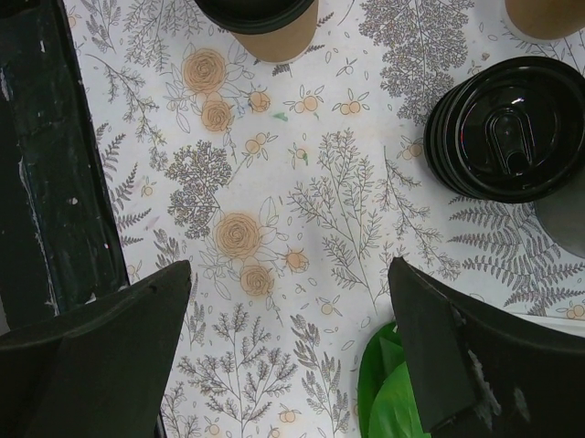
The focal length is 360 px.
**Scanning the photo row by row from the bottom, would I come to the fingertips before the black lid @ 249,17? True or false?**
True.

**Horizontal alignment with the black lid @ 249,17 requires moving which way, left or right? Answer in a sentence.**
Compared with the jaws, the black lid @ 249,17 is off to the left.

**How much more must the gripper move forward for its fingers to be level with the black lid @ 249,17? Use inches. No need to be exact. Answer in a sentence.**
The along-axis distance from the fingertips to the black lid @ 249,17 works out to 6 inches.

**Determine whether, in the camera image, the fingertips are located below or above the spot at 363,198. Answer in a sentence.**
In the camera image, the fingertips are below the spot at 363,198.

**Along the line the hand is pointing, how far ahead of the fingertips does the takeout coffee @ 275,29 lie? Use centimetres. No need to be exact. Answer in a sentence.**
The fingertips would draw even with the takeout coffee @ 275,29 after a forward move of 15 centimetres.

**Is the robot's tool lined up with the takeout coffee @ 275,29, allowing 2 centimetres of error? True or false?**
False

